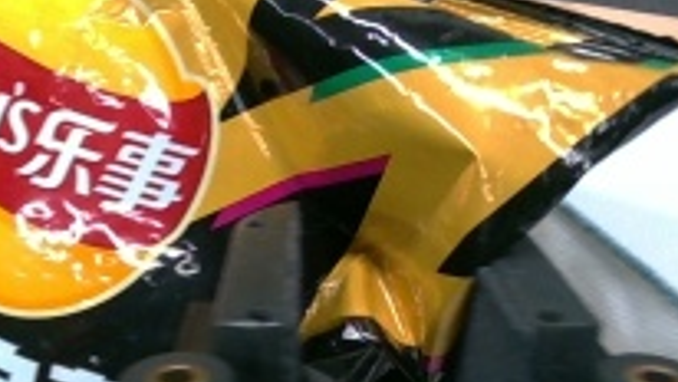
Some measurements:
1. Is the spot at pixel (x=54, y=222) more distant from the camera than 20 cm? Yes or no?
no
2. Is the spot at pixel (x=577, y=100) more distant from the camera than 5.6 cm? Yes or no?
yes
3. Is the spot at pixel (x=653, y=248) more distant from the camera than 10 cm? Yes or no?
yes
4. Is the spot at pixel (x=347, y=311) more distant from the camera than 20 cm? Yes or no?
no
5. Is the spot at pixel (x=554, y=357) more distant from the camera than 3.4 cm? Yes or no?
yes
6. Is the spot at pixel (x=518, y=77) more distant from the camera than 5 cm? Yes or no?
yes
7. Estimate the distance between the camera and the spot at pixel (x=347, y=347). (Unit: centimetres)
9.2 cm
